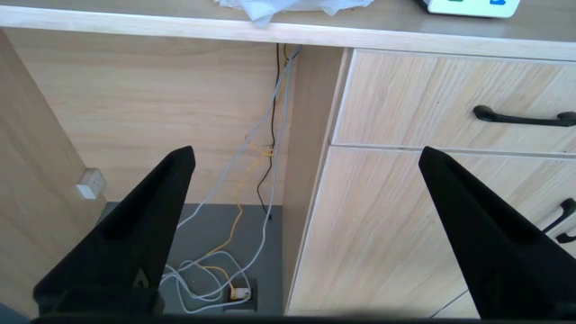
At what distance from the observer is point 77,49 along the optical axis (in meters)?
0.74

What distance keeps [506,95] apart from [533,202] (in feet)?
0.69

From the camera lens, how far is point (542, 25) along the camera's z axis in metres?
0.27

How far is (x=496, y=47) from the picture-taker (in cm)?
25.5

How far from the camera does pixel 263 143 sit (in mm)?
958

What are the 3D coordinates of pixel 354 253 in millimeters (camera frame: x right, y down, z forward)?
(117, 141, 531)

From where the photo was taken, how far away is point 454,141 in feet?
1.10

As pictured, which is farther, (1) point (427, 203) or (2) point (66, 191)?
(2) point (66, 191)

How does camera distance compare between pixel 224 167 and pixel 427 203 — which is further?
pixel 224 167

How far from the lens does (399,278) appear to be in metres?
0.61

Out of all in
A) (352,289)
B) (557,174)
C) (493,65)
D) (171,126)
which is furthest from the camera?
(171,126)

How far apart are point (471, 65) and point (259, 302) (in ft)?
3.00

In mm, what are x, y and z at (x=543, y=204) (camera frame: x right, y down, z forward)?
(356, 44, 421)

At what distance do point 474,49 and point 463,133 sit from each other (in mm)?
99

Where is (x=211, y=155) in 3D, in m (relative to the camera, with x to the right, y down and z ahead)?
(-0.253, -0.057, 1.007)

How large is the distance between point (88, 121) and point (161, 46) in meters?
0.37

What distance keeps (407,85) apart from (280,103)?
58.1 cm

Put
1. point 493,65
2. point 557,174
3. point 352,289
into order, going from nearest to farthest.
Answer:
point 493,65 → point 557,174 → point 352,289

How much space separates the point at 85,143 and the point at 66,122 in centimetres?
8.7

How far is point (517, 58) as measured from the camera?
0.26 m

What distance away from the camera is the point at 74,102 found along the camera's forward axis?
0.85 m

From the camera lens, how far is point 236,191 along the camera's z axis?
3.741ft

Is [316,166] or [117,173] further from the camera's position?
[117,173]
